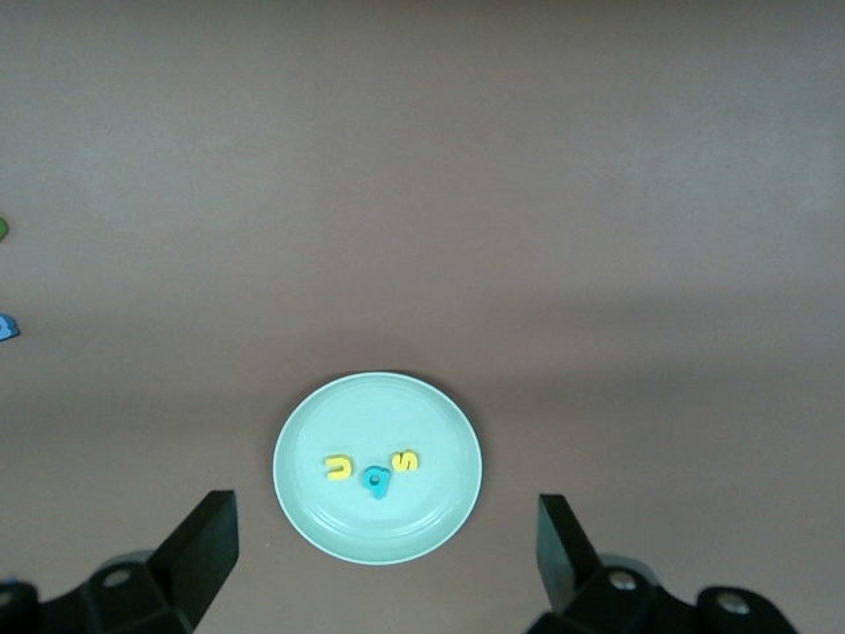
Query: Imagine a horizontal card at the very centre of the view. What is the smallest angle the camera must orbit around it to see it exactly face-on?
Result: 11 degrees.
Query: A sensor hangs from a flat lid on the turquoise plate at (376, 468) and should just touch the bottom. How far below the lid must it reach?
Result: 0.020 m.
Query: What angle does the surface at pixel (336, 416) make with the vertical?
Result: 87 degrees.
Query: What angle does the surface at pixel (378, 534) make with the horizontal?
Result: 23 degrees.
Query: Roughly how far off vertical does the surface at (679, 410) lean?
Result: 90 degrees.
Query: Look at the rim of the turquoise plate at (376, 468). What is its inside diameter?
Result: 0.187 m.
